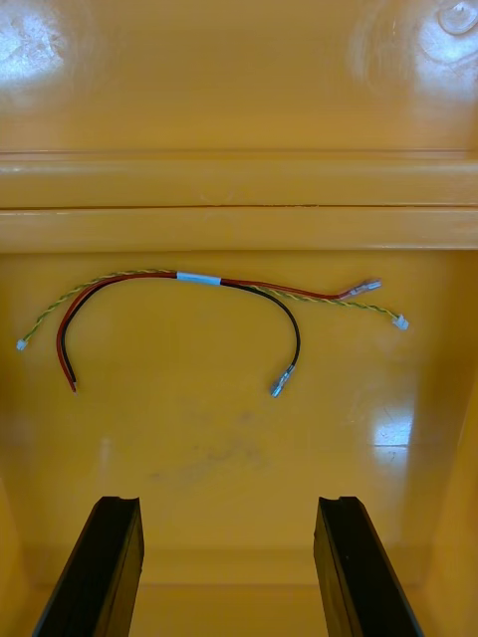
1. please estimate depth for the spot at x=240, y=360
228 millimetres
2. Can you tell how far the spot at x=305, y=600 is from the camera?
292 millimetres
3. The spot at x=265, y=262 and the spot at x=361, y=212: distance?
78 millimetres
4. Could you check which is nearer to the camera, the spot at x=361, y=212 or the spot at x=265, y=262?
The spot at x=361, y=212
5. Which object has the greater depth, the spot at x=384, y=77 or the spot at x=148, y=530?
The spot at x=148, y=530
